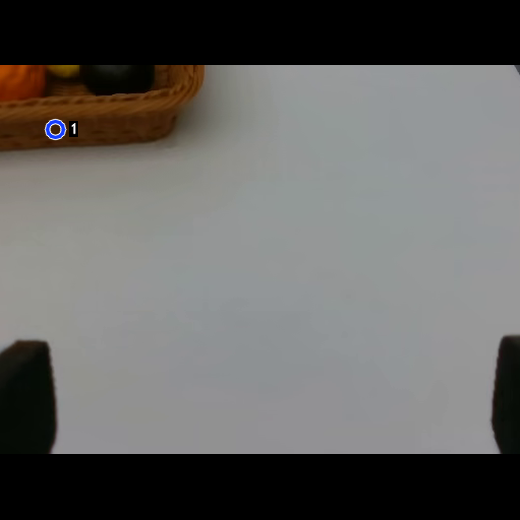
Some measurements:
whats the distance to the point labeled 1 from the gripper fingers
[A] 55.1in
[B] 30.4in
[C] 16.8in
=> C
